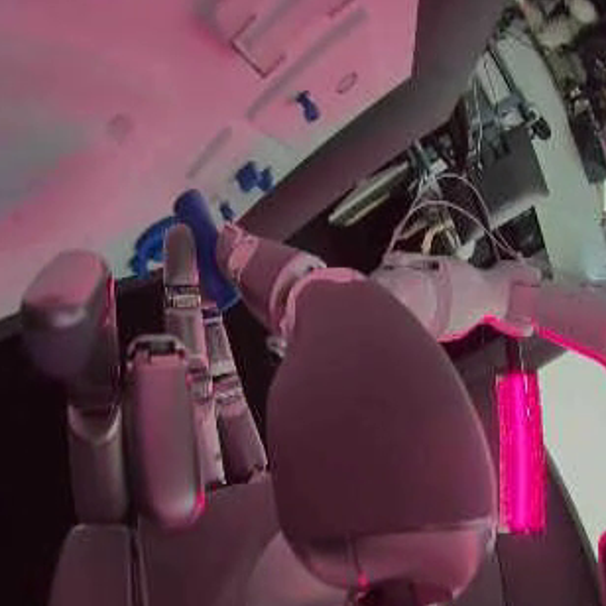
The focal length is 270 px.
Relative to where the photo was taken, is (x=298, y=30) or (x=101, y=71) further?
(x=298, y=30)

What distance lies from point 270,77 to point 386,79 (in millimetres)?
165

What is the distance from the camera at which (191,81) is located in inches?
5.08

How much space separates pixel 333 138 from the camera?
0.340 metres

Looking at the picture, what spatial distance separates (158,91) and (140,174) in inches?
2.55

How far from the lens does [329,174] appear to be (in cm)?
47.2

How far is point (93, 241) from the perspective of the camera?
0.183 metres

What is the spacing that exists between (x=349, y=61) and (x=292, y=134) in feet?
0.283

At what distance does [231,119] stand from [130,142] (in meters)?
0.078

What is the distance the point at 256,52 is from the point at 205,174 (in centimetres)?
12.7

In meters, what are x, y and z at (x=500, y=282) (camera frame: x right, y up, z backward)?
(0.353, 0.034, -0.403)

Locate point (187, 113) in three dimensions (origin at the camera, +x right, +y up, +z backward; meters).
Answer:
(-0.073, 0.103, -0.149)

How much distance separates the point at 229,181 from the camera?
0.267 metres

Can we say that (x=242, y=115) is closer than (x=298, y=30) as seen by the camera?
No

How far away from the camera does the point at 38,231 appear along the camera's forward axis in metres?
0.122

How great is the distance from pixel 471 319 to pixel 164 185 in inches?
16.78

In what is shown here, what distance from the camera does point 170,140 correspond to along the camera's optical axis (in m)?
0.160

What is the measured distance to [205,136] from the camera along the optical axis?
0.594 ft

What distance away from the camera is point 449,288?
13.68 inches

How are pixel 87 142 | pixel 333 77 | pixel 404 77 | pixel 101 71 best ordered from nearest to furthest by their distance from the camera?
1. pixel 101 71
2. pixel 87 142
3. pixel 333 77
4. pixel 404 77

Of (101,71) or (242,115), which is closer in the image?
(101,71)

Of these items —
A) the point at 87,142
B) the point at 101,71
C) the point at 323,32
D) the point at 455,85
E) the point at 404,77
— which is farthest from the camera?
the point at 455,85

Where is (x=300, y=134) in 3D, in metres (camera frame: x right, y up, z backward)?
(-0.001, 0.147, -0.269)
